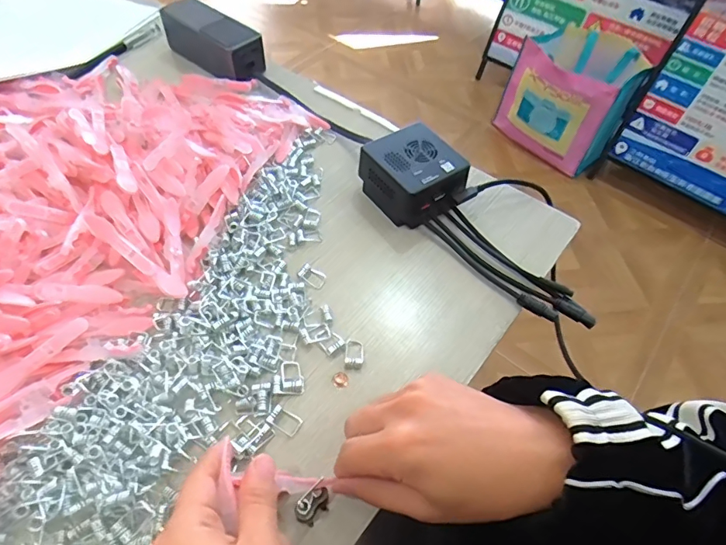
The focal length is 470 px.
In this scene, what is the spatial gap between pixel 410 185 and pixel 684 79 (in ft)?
4.288

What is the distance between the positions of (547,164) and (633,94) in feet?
0.993

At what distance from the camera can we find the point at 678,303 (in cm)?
127.4

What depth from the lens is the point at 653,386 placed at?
1157 millimetres

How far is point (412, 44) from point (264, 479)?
2.027 metres

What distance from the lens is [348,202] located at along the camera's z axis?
1.488 ft

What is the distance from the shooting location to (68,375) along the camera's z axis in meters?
0.323

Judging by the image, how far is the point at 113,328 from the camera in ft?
1.156

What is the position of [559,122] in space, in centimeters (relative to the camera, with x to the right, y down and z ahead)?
(60.5, -46.2, 144.2)

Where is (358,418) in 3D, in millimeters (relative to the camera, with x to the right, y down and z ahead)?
(-3, 87, 279)

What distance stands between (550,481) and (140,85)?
21.91 inches

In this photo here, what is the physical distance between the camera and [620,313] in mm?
1264

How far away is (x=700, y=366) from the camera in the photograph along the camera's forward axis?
1.194m

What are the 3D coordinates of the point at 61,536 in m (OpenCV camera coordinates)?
(-0.178, 0.156, 0.277)

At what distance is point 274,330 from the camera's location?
363 millimetres

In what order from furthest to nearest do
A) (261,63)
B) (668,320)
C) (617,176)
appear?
(617,176) → (668,320) → (261,63)

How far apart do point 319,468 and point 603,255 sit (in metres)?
1.286

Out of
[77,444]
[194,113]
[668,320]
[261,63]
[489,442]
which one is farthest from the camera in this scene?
[668,320]

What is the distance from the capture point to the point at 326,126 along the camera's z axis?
1.666ft

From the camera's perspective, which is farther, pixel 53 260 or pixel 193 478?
pixel 53 260

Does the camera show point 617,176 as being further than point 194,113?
Yes

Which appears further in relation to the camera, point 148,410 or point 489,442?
point 148,410

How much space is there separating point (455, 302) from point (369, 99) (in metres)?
1.482
